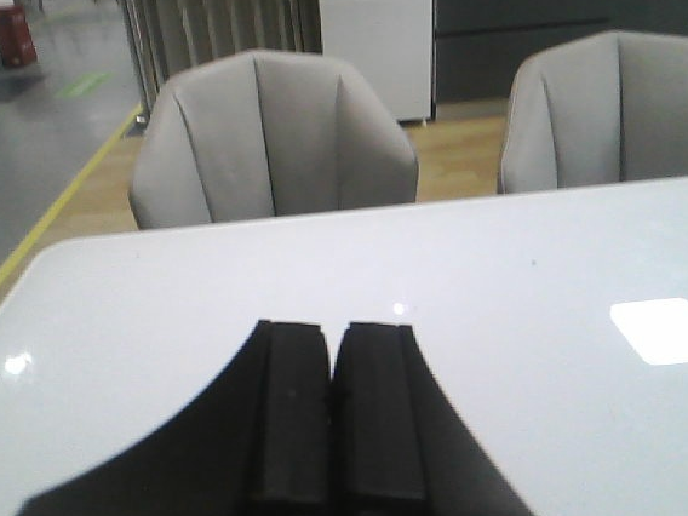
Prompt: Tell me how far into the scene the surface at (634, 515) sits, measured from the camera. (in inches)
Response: 16.6 in

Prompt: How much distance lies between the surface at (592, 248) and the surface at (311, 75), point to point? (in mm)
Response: 587 mm

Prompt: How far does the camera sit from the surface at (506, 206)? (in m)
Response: 0.815 m

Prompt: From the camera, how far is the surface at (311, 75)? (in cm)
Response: 105.8 cm

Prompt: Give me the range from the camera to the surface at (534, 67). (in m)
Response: 0.992 m

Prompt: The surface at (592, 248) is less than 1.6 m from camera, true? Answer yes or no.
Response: yes

